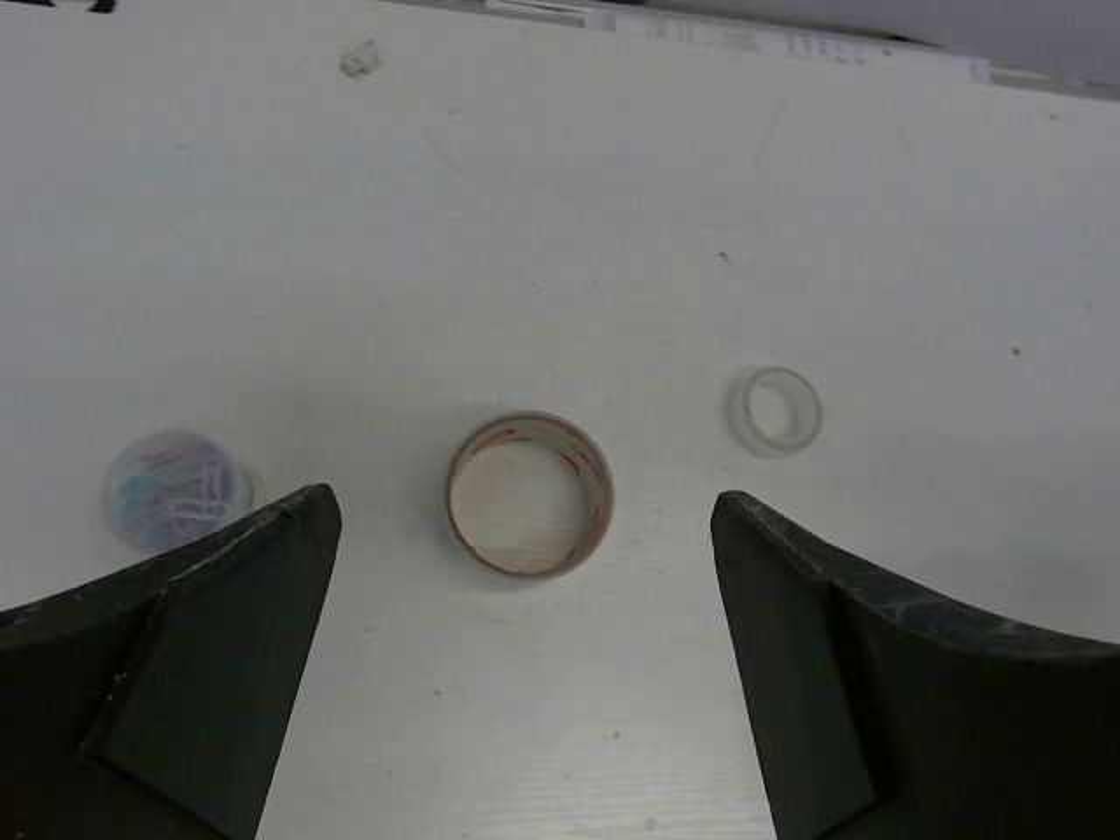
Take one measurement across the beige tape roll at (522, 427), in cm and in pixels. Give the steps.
Physical span ≈ 8.9 cm
Edges: (516, 574), (543, 414)
Span in pixels = √((543 - 516)² + (574 - 414)²) = 162 px
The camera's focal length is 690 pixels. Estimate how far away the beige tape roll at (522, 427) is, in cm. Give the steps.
Depth = focal length × physical span / span in pixels = 690 × 8.9 / 162 = 37.9 cm
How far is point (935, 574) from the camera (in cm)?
40.2
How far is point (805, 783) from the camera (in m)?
0.10
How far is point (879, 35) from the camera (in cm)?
52.6
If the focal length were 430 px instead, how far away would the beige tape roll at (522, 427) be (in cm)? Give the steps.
Depth = focal length × physical span / span in pixels = 430 × 8.9 / 162 = 23.6 cm
